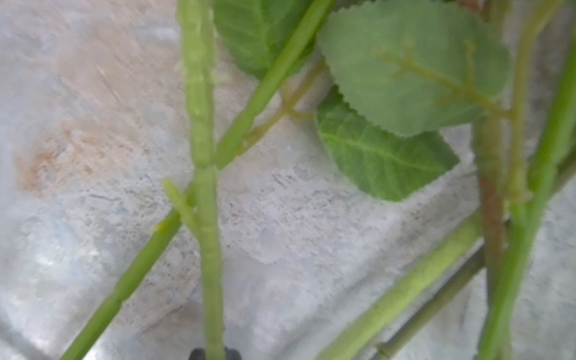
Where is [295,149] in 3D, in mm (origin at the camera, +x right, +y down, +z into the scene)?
(1, -9, 103)

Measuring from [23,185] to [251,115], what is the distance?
0.224ft

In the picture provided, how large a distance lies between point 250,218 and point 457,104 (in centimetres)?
6.4

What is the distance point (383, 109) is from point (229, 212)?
5.2cm

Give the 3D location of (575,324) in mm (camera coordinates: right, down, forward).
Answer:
(104, 50, 144)

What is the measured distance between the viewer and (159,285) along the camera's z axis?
0.308 ft

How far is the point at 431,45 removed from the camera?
9.2 cm

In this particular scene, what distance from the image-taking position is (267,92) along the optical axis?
9.1 cm

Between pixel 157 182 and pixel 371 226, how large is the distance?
2.78 inches

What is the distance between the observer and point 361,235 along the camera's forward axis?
4.44 inches

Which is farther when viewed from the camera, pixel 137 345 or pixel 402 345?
pixel 402 345

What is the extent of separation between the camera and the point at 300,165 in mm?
104

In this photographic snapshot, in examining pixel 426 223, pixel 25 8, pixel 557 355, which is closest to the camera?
pixel 25 8

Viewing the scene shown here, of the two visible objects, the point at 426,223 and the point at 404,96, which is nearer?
the point at 404,96

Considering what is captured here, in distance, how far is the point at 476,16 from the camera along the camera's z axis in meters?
0.092

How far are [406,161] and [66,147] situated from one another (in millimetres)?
99

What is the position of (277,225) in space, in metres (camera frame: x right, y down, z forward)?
(-0.004, 0.013, 0.104)

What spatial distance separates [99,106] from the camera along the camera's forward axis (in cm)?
8.3

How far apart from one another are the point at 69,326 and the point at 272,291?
0.065 m

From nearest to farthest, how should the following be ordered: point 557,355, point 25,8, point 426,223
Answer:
point 25,8, point 426,223, point 557,355

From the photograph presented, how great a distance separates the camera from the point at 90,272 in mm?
87

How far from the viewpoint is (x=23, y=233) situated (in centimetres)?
8.0
